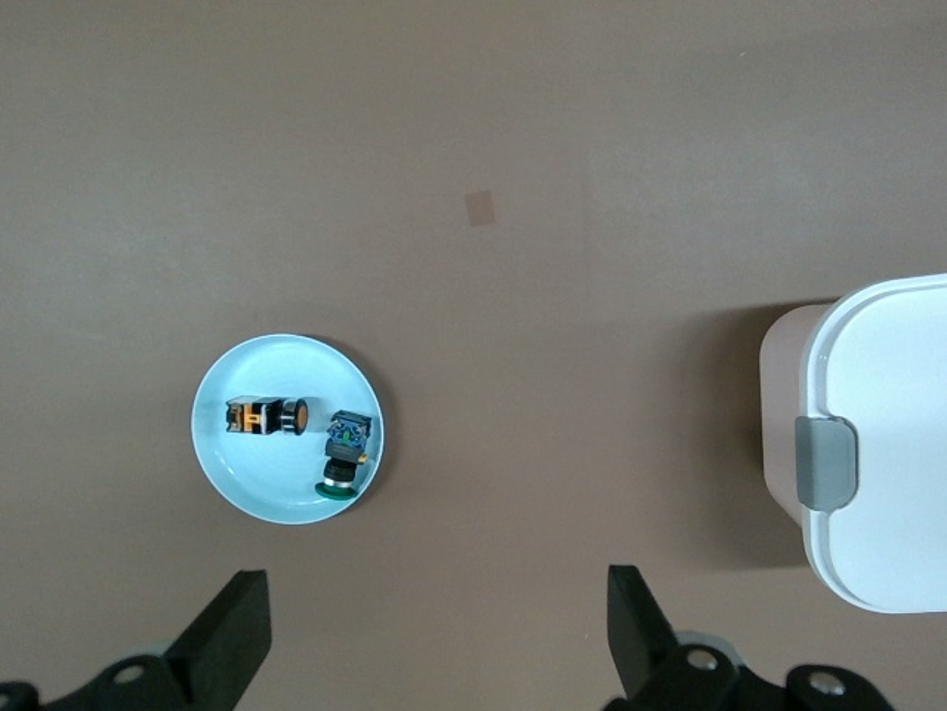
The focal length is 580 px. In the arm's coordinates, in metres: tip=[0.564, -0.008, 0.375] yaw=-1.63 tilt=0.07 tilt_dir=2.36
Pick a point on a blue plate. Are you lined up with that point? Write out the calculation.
Blue plate: pixel (268, 474)
Spot straight below the gripper: (487, 369)
Error right in the picture: about -0.217 m
Error up in the picture: about -0.102 m
Picture right, in the arm's axes = (cos(yaw), sin(yaw)) = (cos(-1.63), sin(-1.63)) = (-0.059, -0.998)
Picture up, in the arm's axes = (-sin(yaw), cos(yaw)) = (0.998, -0.059)
Move = error right * picture right + error up * picture up = -0.217 * (-0.059, -0.998) + (-0.102) * (0.998, -0.059) = (-0.089, 0.223) m
New position = tip + move = (0.564, -0.008) + (-0.089, 0.223) = (0.475, 0.215) m
Distance to move = sqrt((-0.089)^2 + 0.223^2) = 0.240 m
Lined up (within 0.02 m)? 0.240 >= 0.02, so no
